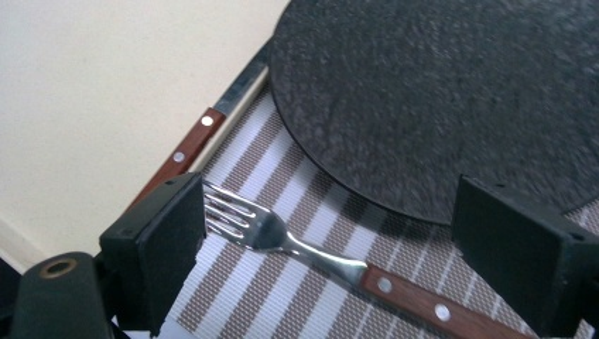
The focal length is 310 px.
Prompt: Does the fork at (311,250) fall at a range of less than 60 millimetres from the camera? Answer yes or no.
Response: no

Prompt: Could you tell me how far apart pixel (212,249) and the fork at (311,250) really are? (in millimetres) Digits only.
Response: 54

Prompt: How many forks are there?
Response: One fork

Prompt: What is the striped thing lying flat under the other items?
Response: A placemat

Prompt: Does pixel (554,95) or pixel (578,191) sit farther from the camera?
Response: pixel (554,95)

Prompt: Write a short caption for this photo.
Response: Wooden-handled cutlery lies beside a round, dark speckled board on a striped surface.

